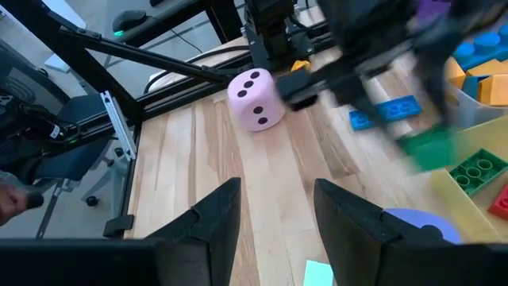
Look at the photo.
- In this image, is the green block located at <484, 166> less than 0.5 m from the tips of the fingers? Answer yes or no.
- yes
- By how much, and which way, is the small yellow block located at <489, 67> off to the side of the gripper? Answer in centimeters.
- 30.3 cm right
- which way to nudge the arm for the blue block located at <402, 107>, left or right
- right
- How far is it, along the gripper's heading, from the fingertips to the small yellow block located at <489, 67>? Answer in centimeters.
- 26.3 cm
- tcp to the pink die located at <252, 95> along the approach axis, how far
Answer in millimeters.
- 317 mm
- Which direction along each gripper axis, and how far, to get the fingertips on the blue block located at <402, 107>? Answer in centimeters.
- 21.0 cm right, then 2.8 cm down, then 28.3 cm forward
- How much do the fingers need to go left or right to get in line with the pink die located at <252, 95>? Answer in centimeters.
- 1.5 cm left
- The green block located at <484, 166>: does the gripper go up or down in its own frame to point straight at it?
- down
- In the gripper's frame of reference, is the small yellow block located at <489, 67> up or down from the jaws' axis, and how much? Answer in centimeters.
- 3.1 cm up
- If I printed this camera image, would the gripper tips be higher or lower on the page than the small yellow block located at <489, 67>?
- lower
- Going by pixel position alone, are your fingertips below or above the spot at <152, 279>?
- above
